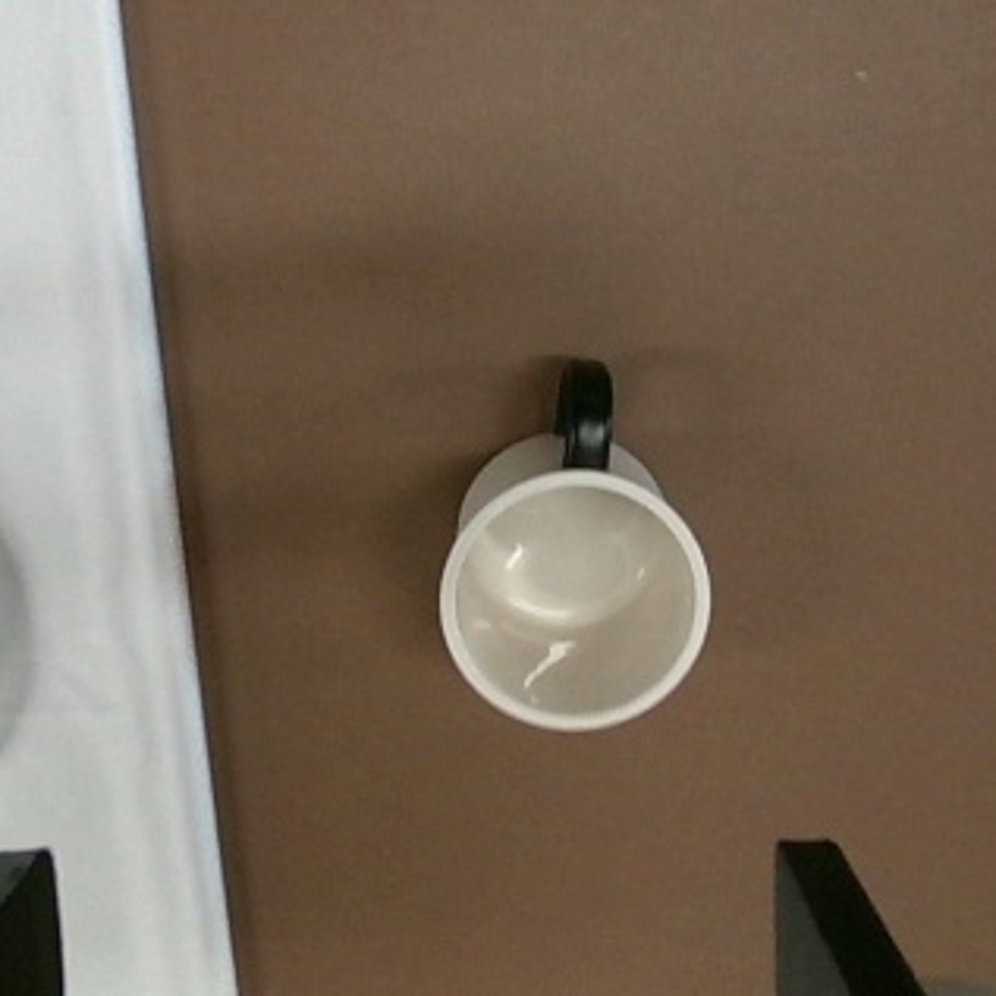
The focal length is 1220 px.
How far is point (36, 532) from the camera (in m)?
0.51
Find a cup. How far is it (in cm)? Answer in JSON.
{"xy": [576, 592], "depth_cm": 51.2}
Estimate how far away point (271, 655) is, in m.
0.52
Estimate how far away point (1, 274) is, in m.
0.49
